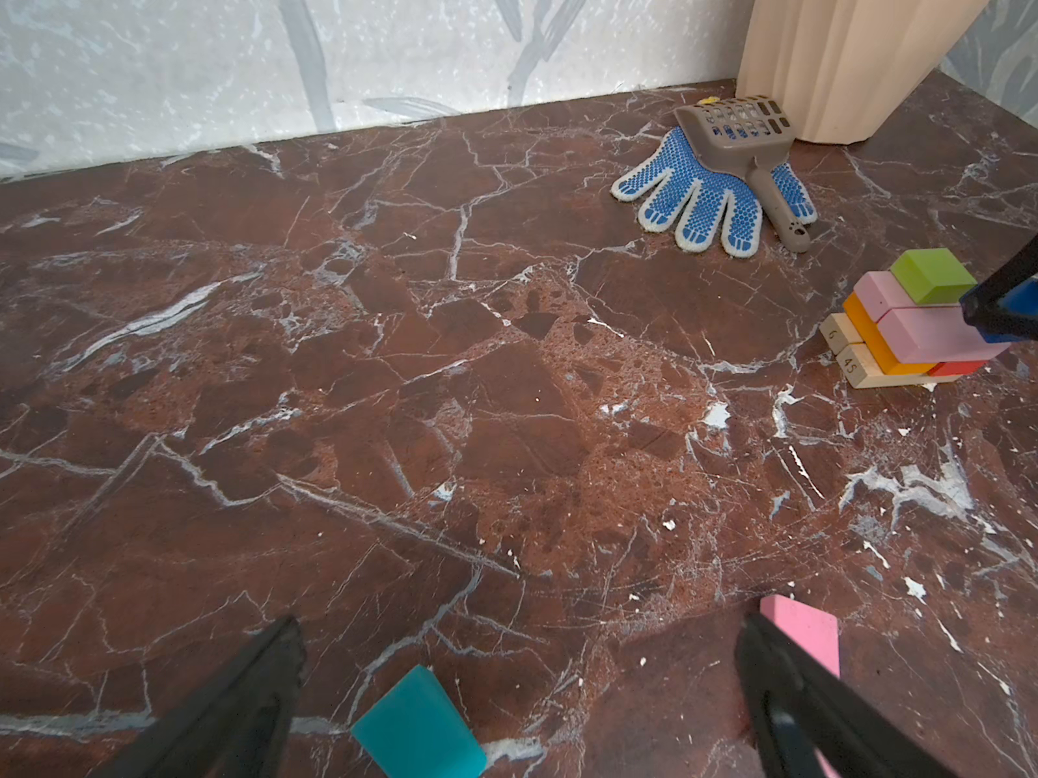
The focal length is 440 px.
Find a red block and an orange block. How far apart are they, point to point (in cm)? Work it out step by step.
Red block: pixel (956, 368), depth ≈ 27.6 cm
Orange block: pixel (872, 339), depth ≈ 28.5 cm
Offset in the image plane ≈ 4.9 cm
Depth offset = 28.5 − 27.6 = 0.9 cm
Total distance = √(offset in the image plane² + depth offset²) = √(4.9² + 0.9²) = 5.0 cm
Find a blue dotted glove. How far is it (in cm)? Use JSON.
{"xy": [703, 196], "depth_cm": 38.6}
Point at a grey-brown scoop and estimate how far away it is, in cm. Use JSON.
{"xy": [737, 132], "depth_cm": 40.4}
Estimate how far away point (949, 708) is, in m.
0.200
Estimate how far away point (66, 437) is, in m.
0.247
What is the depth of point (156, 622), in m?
0.203
